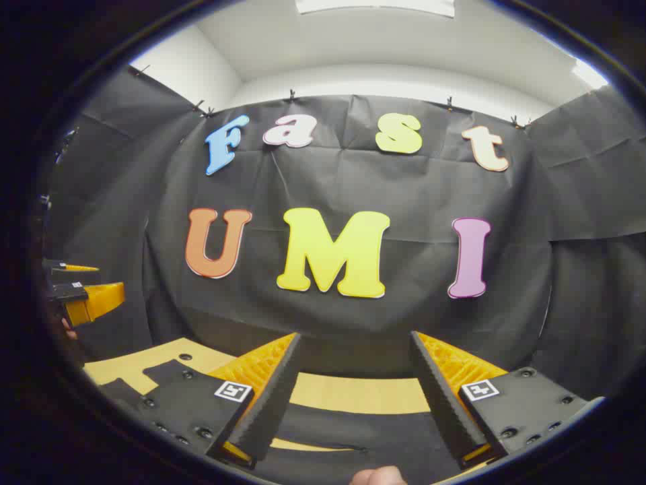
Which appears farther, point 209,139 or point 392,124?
point 209,139

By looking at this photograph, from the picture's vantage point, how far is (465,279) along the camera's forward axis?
0.607 meters

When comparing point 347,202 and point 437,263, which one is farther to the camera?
point 347,202

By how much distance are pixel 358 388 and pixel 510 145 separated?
1.384 m

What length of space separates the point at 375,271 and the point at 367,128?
2.232ft

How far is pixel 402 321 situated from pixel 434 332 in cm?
13.6

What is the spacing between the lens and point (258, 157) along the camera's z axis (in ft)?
2.732

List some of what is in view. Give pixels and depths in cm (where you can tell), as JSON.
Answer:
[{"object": "table", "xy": [354, 394], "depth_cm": 52.5}, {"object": "dark jeans", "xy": [361, 431]}]

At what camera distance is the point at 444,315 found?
0.610 meters

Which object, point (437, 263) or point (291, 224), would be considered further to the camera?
point (291, 224)

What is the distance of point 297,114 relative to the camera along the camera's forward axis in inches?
33.84

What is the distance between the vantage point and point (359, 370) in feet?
2.096

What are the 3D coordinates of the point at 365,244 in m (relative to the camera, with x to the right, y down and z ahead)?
(0.139, 0.006, 0.691)

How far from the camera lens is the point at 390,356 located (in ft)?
2.049

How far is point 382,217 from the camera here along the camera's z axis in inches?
27.51

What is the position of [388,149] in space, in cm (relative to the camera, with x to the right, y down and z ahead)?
(25.3, -43.2, 77.4)

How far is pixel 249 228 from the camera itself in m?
0.765

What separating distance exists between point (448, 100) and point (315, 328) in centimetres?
139.1
